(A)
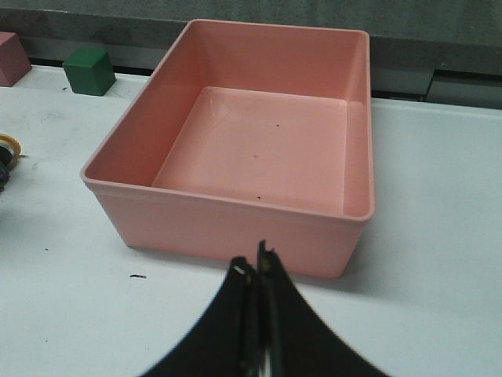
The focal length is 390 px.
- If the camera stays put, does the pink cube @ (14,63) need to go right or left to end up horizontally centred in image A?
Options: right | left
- right
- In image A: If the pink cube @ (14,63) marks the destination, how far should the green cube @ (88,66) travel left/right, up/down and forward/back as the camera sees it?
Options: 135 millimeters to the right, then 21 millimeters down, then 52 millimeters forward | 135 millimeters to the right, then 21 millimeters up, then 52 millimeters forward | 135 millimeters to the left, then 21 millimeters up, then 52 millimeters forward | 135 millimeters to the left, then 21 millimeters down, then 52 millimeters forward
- 135 millimeters to the left, then 21 millimeters up, then 52 millimeters forward
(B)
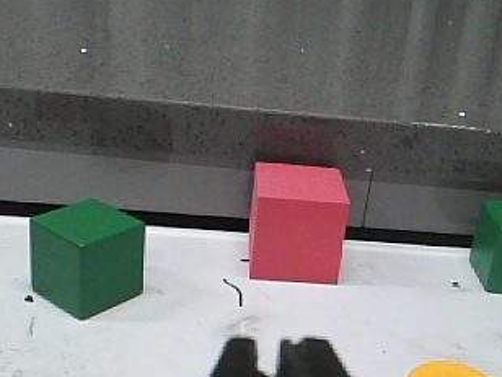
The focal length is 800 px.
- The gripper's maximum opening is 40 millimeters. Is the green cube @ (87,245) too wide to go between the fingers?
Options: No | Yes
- Yes
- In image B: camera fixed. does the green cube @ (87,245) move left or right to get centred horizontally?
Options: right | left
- right
